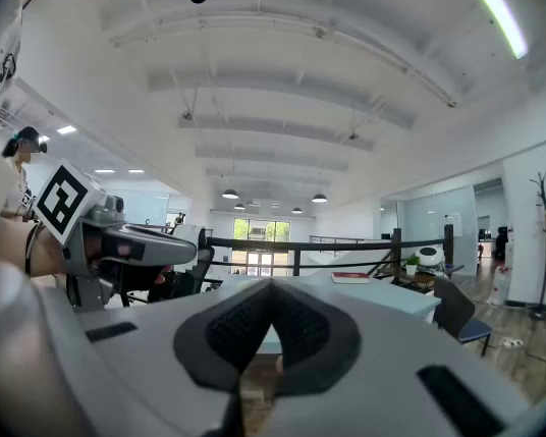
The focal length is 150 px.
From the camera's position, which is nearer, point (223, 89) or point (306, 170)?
point (223, 89)

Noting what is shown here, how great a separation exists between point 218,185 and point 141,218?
11.339 feet

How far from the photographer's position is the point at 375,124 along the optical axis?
10.004ft

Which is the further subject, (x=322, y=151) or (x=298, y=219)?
(x=298, y=219)

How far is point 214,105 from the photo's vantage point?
2647 mm

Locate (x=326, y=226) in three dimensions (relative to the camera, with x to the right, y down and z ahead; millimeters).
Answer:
(2490, 404, 6946)

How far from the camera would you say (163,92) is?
2.089m

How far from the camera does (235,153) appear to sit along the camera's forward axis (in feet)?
16.382

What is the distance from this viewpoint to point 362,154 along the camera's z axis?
180.71 inches

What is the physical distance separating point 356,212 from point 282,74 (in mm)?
4890

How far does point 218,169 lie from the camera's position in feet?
18.824

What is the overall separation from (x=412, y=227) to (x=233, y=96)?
6.399 m

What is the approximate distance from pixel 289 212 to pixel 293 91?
17.028ft

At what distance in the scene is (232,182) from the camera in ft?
21.478

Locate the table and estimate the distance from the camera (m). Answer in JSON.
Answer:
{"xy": [365, 293], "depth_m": 0.851}

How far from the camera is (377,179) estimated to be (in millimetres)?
4105

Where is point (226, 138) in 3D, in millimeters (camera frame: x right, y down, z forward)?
(-1418, -2414, 4170)

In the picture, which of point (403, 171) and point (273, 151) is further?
point (273, 151)
